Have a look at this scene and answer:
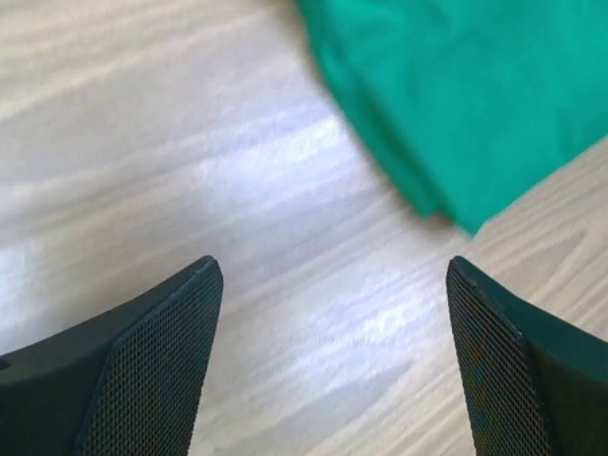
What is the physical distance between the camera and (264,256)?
22.5 cm

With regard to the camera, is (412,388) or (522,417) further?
(412,388)

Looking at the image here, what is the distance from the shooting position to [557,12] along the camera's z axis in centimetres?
25.7

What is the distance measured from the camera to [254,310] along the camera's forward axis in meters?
0.223

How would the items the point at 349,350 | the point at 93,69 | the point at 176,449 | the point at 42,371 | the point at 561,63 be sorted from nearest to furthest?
the point at 42,371
the point at 176,449
the point at 93,69
the point at 349,350
the point at 561,63

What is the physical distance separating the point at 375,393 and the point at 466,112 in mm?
137

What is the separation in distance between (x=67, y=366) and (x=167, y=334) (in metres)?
0.034

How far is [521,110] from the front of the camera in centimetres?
25.2

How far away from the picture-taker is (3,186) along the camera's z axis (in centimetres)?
19.3

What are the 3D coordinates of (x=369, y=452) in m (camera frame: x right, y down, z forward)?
(0.030, 0.101, 0.239)

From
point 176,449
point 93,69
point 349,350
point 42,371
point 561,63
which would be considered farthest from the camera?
point 561,63

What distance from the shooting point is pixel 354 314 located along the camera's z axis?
0.238 metres

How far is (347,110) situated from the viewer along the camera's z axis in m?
0.238

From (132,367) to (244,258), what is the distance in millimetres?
127

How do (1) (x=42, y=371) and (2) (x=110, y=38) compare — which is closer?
(1) (x=42, y=371)

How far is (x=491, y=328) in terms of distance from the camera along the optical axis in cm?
10.0

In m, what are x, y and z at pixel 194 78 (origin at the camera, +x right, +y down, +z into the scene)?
(-0.044, -0.061, 0.216)

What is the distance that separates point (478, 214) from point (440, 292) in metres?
0.042

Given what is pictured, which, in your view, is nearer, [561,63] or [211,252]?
[211,252]

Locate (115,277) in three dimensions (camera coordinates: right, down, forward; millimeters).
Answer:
(-70, 18, 205)

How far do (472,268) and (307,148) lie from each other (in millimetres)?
119

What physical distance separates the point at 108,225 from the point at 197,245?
0.110ft

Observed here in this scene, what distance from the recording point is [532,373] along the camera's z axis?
77 mm
